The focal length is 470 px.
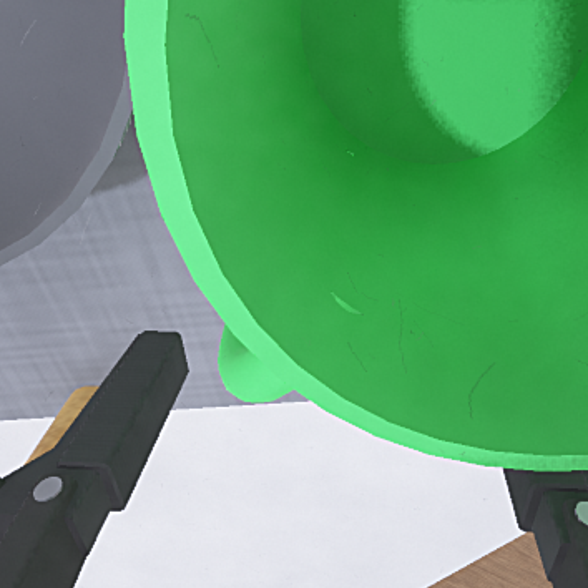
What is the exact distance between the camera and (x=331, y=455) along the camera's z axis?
0.764 feet

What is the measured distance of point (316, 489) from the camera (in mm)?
249

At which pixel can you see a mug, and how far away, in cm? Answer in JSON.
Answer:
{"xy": [485, 107], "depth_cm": 12.8}

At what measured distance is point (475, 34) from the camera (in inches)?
4.63

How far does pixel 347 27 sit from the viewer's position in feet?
0.397

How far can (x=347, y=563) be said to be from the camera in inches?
11.36

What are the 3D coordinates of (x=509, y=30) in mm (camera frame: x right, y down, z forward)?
(57, -70, 116)

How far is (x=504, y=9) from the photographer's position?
113mm

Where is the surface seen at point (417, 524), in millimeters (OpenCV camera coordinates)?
(67, 122, 259)

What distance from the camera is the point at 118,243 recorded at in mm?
175

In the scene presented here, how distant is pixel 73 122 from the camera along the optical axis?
0.416 feet
